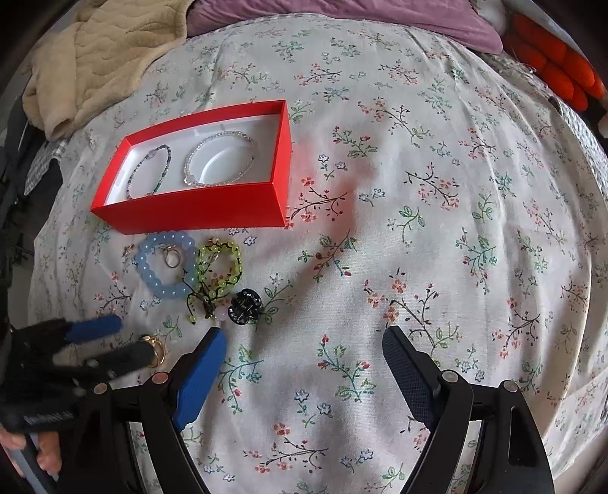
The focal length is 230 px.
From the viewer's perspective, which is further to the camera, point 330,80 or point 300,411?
point 330,80

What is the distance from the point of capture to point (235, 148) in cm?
17.0

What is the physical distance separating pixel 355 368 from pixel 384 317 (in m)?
0.04

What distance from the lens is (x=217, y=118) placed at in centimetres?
16.9

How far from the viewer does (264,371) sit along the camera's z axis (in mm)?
152

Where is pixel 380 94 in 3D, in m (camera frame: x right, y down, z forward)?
(0.089, -0.203, 0.211)

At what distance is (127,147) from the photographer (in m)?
0.17

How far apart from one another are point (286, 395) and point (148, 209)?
173 mm

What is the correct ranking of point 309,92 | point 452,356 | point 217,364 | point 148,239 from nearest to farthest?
point 217,364 → point 452,356 → point 148,239 → point 309,92

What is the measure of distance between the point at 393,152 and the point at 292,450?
0.26 meters

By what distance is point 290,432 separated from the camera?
0.14 m

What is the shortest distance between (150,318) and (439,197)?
0.901 feet

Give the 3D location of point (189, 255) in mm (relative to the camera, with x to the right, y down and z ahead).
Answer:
(-98, -10, 182)

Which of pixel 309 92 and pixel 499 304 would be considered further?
pixel 309 92

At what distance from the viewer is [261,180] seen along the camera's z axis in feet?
0.50

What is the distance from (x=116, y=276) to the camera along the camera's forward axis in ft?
0.59

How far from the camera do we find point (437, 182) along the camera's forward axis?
180 millimetres

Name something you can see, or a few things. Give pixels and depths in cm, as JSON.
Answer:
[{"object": "floral bedspread", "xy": [437, 236], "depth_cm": 16.5}]
